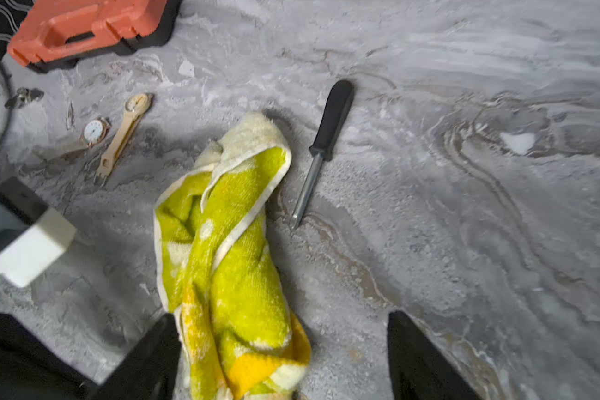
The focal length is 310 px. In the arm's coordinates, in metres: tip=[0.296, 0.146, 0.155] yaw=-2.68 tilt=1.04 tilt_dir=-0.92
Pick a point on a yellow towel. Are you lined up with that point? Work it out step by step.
Yellow towel: pixel (239, 268)
Spot straight below the gripper: (350, 348)
Offset right in the image ≈ -0.071 m
Offset up in the image ≈ 0.045 m
Image right, in the arm's axes = (cos(yaw), sin(yaw)) = (cos(-2.68), sin(-2.68)) = (-0.895, -0.445)
Image up, in the arm's axes = (-sin(yaw), cos(yaw)) = (0.445, -0.895)
Move = offset right × image right + offset up × image up = -0.071 × (-0.895, -0.445) + 0.045 × (0.445, -0.895) = (0.084, -0.009) m
Goal = tip + move = (0.296, 0.146) + (0.084, -0.009) = (0.380, 0.137) m
Distance to move = √(0.084² + (-0.009)²) = 0.084 m
Lined up (within 0.02 m)? 0.084 ≥ 0.02, so no
